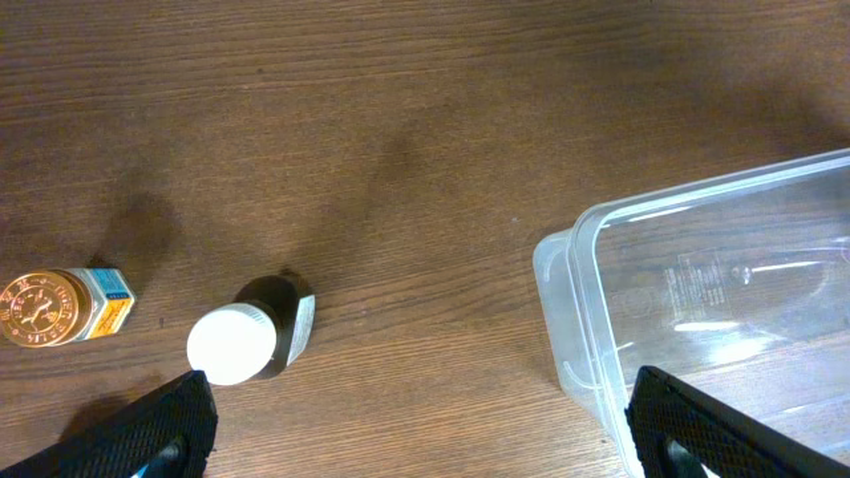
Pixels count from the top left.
Operator: How far sideways must you move the gripper to be aligned with the small jar at column 67, row 306?
Robot: left: 18.2 centimeters
Operator: Along the approach vector, what's the offset from the TCP to the small jar at column 67, row 306?
Robot: approx. 10.8 centimeters
Operator: How far should you strafe to line up with the small dark bottle at column 249, row 337?
Robot: left: 6.8 centimeters
Operator: I need the approach-axis distance from the fingertips to the small dark bottle at column 249, row 337.
Robot: approx. 6.2 centimeters
